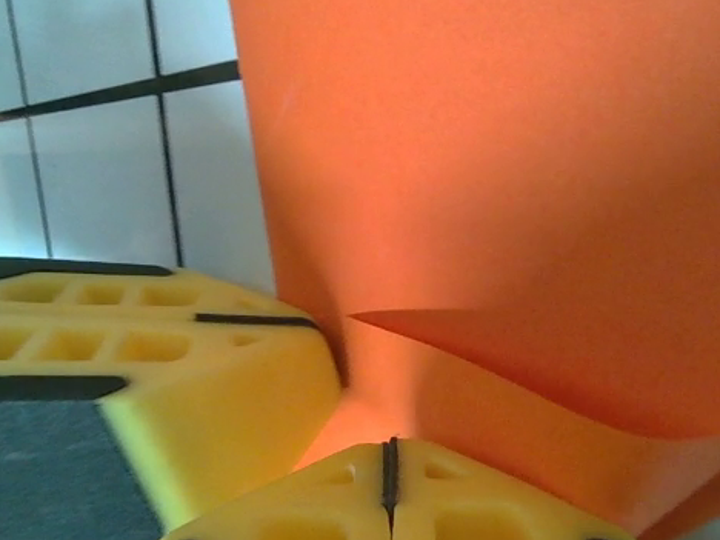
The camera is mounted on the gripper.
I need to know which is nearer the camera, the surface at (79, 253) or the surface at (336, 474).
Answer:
The surface at (336, 474) is the nearer one.
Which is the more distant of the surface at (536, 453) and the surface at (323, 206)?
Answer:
That's the surface at (323, 206).
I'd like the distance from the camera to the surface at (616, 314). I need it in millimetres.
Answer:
Estimated at 73mm.
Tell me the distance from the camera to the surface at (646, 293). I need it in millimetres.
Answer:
About 69mm from the camera.
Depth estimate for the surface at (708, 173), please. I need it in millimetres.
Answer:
62mm, roughly.
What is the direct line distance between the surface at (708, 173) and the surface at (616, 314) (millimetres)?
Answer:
About 20mm apart.
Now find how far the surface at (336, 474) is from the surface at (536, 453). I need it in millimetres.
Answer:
I'd say 27mm.
